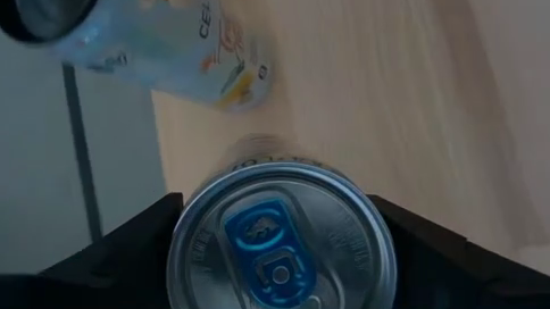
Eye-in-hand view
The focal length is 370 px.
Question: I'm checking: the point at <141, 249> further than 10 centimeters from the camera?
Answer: no

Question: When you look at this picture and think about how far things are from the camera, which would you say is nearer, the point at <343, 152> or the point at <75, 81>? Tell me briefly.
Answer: The point at <343, 152>, by the look of it.

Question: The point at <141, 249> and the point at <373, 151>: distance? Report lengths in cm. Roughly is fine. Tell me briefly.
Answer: Close to 18 centimeters.

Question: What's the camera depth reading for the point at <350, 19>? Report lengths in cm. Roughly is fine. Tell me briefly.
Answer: 23 centimeters, roughly.

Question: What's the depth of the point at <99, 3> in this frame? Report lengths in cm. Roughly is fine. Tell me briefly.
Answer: Looks like 11 centimeters.

